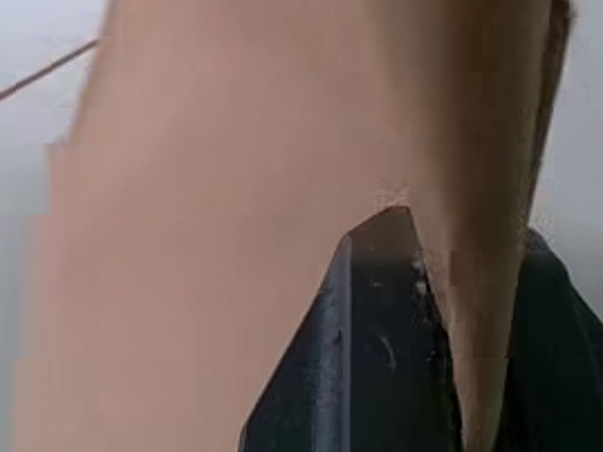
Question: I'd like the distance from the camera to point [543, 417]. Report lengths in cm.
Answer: 6.1 cm.

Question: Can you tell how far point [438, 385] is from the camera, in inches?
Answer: 2.5 in.

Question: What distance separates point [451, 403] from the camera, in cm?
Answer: 6.3 cm.

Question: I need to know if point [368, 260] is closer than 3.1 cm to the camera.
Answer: No.

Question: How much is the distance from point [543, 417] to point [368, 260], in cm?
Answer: 1.9 cm.

